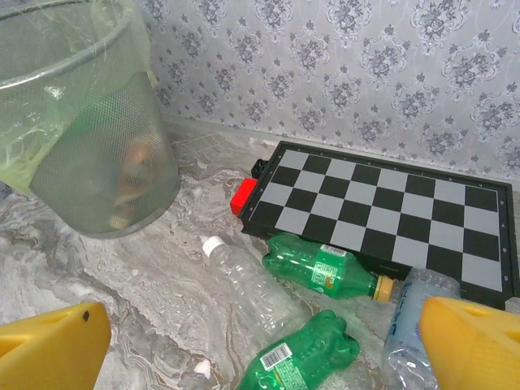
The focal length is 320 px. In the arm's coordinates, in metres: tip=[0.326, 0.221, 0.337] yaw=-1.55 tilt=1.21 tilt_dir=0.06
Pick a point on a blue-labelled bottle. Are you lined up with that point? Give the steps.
Blue-labelled bottle: pixel (410, 321)
Going straight down, the gripper lands: below the image
Offset right in the image ~ 0.125 m
Offset up in the image ~ 0.093 m
Image right, in the arm's axes = (cos(yaw), sin(yaw)) = (cos(-1.55), sin(-1.55)) = (0.021, -1.000)
Image up, in the arm's axes = (-sin(yaw), cos(yaw)) = (1.000, 0.021)
Move = offset right * image right + offset up * image up = 0.125 * (0.021, -1.000) + 0.093 * (1.000, 0.021) = (0.096, -0.123) m
Goal = tip + move = (0.326, 0.221) + (0.096, -0.123) = (0.422, 0.098) m
Length of the move = sqrt(0.096**2 + (-0.123)**2) = 0.156 m
Lined up (within 0.02 m)? 0.156 >= 0.02, so no
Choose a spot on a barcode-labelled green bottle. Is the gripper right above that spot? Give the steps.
Barcode-labelled green bottle: pixel (301, 357)
Going straight down, the gripper lands: below the image
Offset right in the image ~ 0.007 m
Offset up in the image ~ 0.063 m
Image right, in the arm's axes = (cos(yaw), sin(yaw)) = (cos(-1.55), sin(-1.55)) = (0.021, -1.000)
Image up, in the arm's axes = (-sin(yaw), cos(yaw)) = (1.000, 0.021)
Move = offset right * image right + offset up * image up = 0.007 * (0.021, -1.000) + 0.063 * (1.000, 0.021) = (0.063, -0.006) m
Goal = tip + move = (0.326, 0.221) + (0.063, -0.006) = (0.389, 0.215) m
Length of the move = sqrt(0.063**2 + (-0.006)**2) = 0.063 m
Lined up (within 0.02 m)? 0.063 >= 0.02, so no
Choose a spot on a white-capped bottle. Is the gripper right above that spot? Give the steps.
White-capped bottle: pixel (236, 277)
Going straight down, the gripper lands: below the image
Offset right in the image ~ -0.061 m
Offset up in the image ~ 0.156 m
Image right, in the arm's axes = (cos(yaw), sin(yaw)) = (cos(-1.55), sin(-1.55)) = (0.021, -1.000)
Image up, in the arm's axes = (-sin(yaw), cos(yaw)) = (1.000, 0.021)
Move = offset right * image right + offset up * image up = -0.061 * (0.021, -1.000) + 0.156 * (1.000, 0.021) = (0.155, 0.064) m
Goal = tip + move = (0.326, 0.221) + (0.155, 0.064) = (0.481, 0.285) m
Length of the move = sqrt(0.155**2 + 0.064**2) = 0.168 m
Lined up (within 0.02 m)? 0.168 >= 0.02, so no
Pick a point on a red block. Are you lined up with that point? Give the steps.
Red block: pixel (244, 196)
Going straight down, the gripper lands: below the image
Offset right in the image ~ -0.059 m
Offset up in the image ~ 0.312 m
Image right, in the arm's axes = (cos(yaw), sin(yaw)) = (cos(-1.55), sin(-1.55)) = (0.021, -1.000)
Image up, in the arm's axes = (-sin(yaw), cos(yaw)) = (1.000, 0.021)
Move = offset right * image right + offset up * image up = -0.059 * (0.021, -1.000) + 0.312 * (1.000, 0.021) = (0.311, 0.066) m
Goal = tip + move = (0.326, 0.221) + (0.311, 0.066) = (0.637, 0.287) m
Length of the move = sqrt(0.311**2 + 0.066**2) = 0.318 m
Lined up (within 0.02 m)? 0.318 >= 0.02, so no
